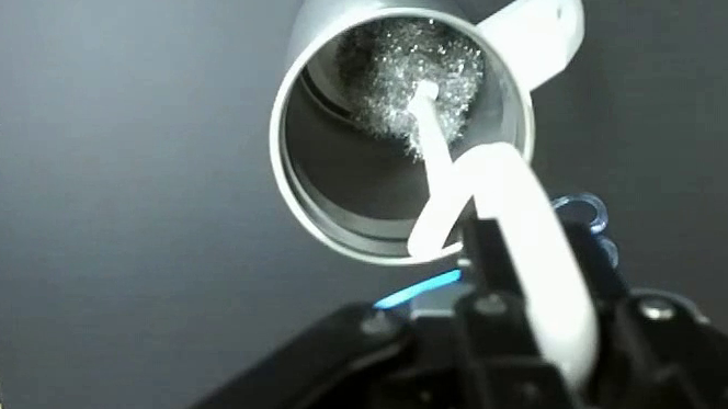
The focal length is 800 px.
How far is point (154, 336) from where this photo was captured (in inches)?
20.95

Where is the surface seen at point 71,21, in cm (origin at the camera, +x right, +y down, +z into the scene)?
(-16.8, -10.6, 46.5)

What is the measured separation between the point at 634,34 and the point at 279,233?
0.818 feet

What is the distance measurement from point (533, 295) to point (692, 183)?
41.3 centimetres

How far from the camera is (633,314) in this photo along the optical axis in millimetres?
127

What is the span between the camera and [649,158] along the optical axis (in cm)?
50.3

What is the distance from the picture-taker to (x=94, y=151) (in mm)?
491

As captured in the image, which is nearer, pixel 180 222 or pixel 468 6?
pixel 468 6

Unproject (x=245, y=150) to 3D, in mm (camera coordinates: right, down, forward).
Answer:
(-72, -33, 493)

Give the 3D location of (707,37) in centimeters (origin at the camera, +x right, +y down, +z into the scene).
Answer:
(20.8, -10.1, 47.9)

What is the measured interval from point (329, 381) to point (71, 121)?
0.42 meters

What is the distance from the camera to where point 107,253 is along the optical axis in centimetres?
51.2

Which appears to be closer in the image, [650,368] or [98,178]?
[650,368]

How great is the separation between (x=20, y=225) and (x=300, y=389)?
44.9 cm

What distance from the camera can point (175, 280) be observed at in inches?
20.46

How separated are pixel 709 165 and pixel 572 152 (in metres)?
0.09

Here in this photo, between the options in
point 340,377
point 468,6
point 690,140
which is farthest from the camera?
point 690,140

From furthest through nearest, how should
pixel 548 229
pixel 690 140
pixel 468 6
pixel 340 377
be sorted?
1. pixel 690 140
2. pixel 468 6
3. pixel 548 229
4. pixel 340 377

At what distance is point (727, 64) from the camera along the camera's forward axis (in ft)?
1.59

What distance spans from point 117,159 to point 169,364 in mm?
143

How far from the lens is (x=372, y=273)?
522 millimetres

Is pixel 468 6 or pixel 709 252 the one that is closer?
pixel 468 6

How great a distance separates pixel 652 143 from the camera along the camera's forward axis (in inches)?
19.67
